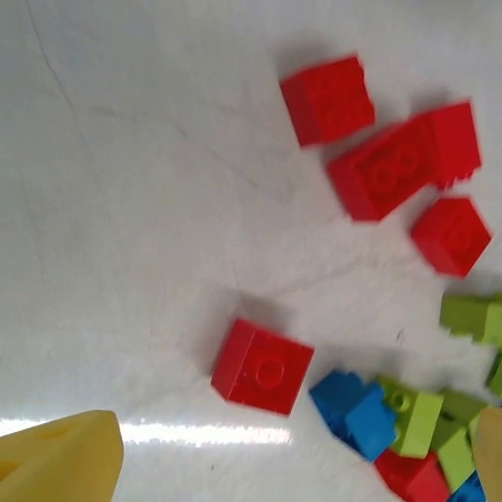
Q: I need to point straight at the green brick near (451, 447). How much left/right, how much up/down? [millimeters] No need to be exact. Answer in a sentence.
A: Jog 83 mm right and 113 mm down.
Q: I want to know the distance between the gripper fingertips and the blue brick near (352, 410). [millimeters] No need to be exact. Tell me briefly.
A: 109 mm in a straight line.
Q: If the end effector travels 40 mm straight along where it's pointed, does it stop short of the lime green lego near (417, 408)? (Y/N)
A: Y
Q: Give the lateral move that would center the gripper on the lime green lego near (417, 408). [millimeters] No need to be exact. Tell me briefly.
A: Should be 60 mm right.
